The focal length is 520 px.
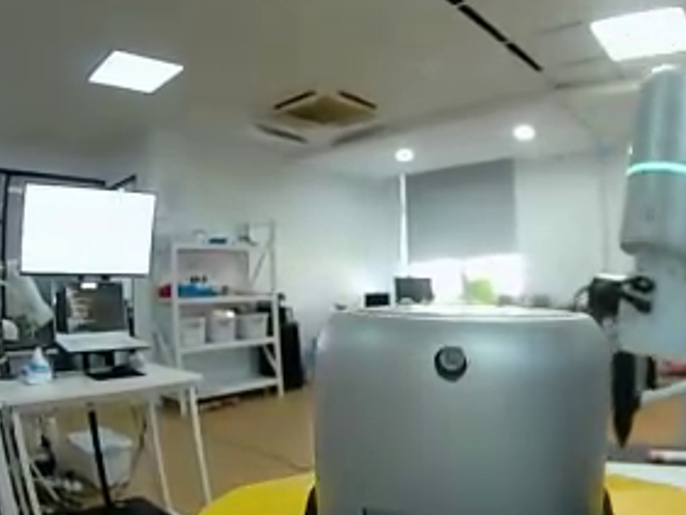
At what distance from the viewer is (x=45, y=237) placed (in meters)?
1.877

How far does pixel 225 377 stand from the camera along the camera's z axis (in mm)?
4800

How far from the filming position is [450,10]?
2.765 metres

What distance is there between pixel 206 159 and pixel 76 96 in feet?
5.227

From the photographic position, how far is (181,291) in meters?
4.427

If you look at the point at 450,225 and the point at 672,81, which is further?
the point at 450,225

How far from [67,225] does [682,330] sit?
214.6 centimetres

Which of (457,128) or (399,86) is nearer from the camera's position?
(399,86)

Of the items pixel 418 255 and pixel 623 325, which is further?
pixel 418 255

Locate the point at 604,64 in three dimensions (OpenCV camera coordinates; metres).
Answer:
(1.854, -1.450, 3.260)

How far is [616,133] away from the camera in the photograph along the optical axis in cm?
432.8

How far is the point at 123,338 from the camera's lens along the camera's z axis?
6.745 feet

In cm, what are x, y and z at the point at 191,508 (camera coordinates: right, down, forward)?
(-82.0, 122.8, 231.1)

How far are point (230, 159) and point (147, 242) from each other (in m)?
3.151

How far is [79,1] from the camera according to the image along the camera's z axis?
2.446 metres

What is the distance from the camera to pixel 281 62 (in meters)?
3.487

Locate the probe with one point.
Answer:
(457, 511)

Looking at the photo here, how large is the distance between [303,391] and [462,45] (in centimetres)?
352.8
